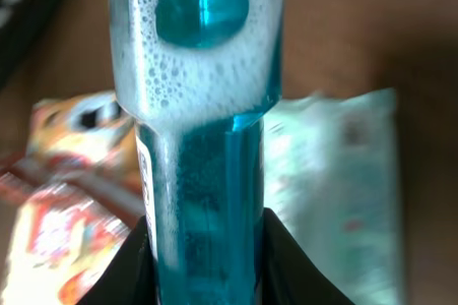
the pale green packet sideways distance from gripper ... Right by 8 cm.
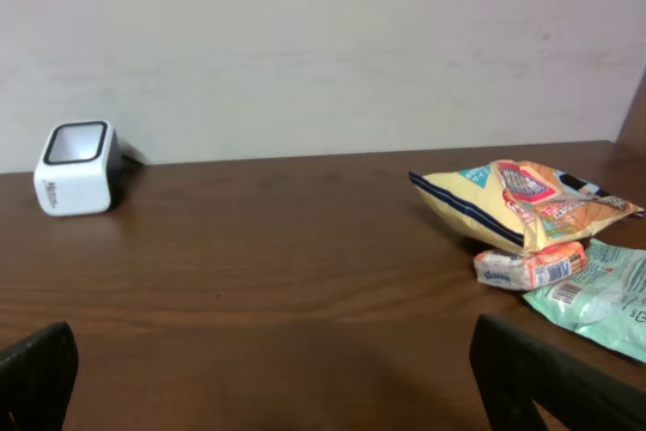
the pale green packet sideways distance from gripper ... Right by 26 cm.
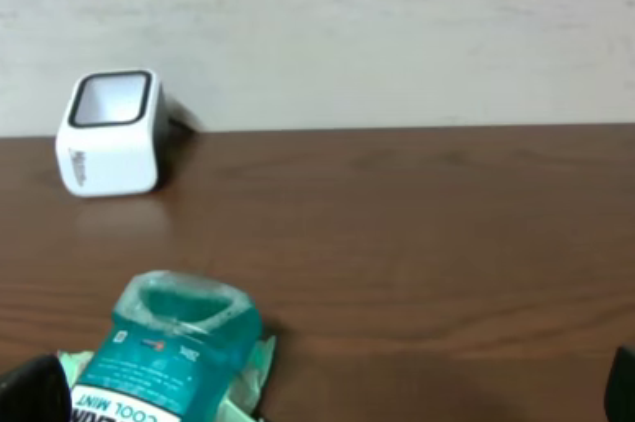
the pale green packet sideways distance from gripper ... Left by 5 cm.
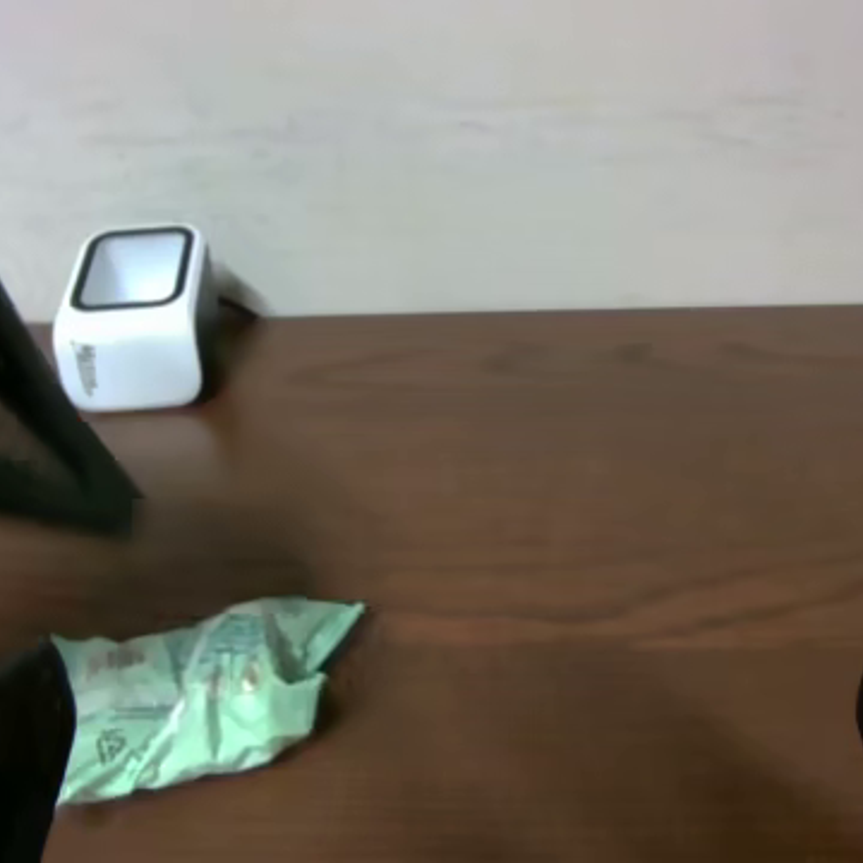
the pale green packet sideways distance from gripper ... Left by 9 cm.
